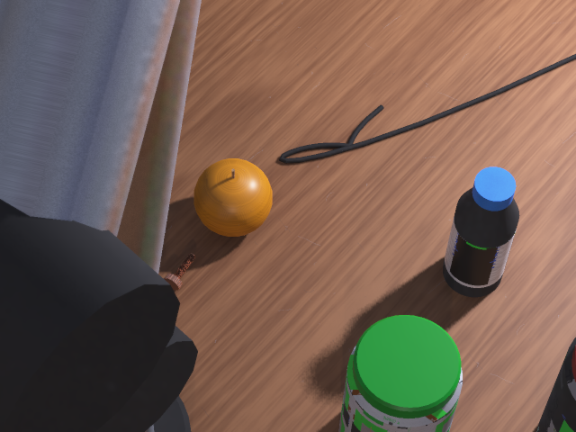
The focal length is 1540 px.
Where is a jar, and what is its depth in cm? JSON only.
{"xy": [401, 378], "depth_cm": 103.2}
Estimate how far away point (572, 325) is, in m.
1.197
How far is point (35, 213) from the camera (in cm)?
59.6
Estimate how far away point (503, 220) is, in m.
1.128
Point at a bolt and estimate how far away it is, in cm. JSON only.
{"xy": [179, 273], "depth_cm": 120.1}
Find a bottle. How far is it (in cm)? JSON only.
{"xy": [481, 234], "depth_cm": 113.3}
